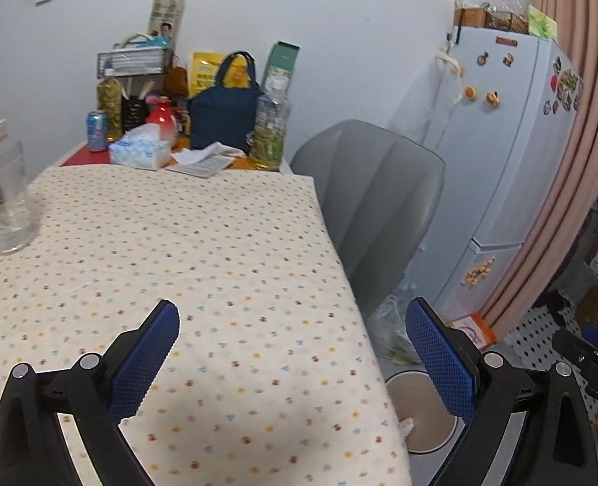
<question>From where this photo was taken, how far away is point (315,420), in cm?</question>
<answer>24.7 cm</answer>
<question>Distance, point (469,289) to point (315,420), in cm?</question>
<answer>117.2 cm</answer>
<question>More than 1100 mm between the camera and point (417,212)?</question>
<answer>No</answer>
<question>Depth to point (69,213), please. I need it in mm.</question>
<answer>404 mm</answer>
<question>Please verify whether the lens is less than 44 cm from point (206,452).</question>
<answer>Yes</answer>
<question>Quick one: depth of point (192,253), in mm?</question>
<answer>407 mm</answer>
